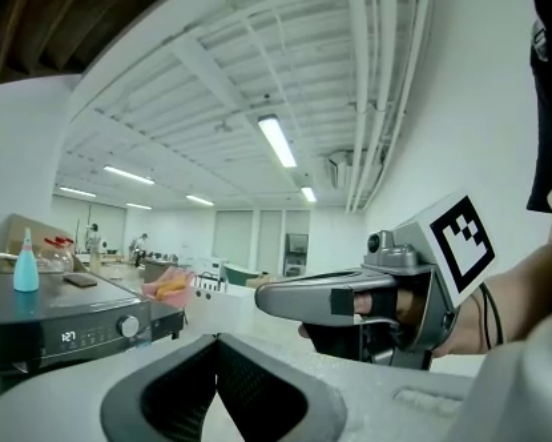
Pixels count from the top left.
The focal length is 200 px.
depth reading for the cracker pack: cracker pack not visible
